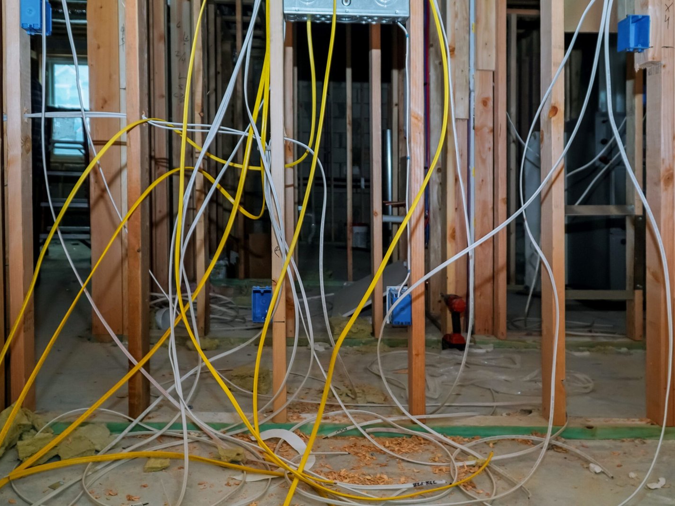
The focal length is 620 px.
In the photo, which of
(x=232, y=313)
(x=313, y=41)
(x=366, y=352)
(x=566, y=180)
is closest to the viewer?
(x=366, y=352)

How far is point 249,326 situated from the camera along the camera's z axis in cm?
310

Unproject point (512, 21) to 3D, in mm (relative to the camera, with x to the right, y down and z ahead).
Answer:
(1325, -1753, 4648)

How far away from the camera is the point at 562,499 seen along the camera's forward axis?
1.30 m

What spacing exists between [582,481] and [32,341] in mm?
1454

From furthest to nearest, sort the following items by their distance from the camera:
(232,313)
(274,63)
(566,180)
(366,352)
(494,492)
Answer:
(566,180)
(232,313)
(366,352)
(274,63)
(494,492)

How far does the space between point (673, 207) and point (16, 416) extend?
5.81 feet

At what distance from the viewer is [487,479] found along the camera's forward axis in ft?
4.59

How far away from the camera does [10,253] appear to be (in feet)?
5.28

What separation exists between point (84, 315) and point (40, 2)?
7.09 feet

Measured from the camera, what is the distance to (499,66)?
2827 millimetres

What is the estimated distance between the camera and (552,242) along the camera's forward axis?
1.61 m

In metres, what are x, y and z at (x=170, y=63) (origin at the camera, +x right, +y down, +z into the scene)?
(-1.23, -1.39, 4.53)

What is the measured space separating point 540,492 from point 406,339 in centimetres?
147

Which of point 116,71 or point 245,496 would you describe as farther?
point 116,71

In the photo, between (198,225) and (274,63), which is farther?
(198,225)

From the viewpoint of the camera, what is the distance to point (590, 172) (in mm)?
3913

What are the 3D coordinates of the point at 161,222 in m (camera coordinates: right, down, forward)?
(-0.99, -0.17, 3.48)

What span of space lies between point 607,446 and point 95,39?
2.54 meters

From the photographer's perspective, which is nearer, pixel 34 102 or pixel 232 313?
pixel 232 313

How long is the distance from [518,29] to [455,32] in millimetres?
3297

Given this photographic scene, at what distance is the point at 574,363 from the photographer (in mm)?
2504

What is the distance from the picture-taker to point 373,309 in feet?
9.29
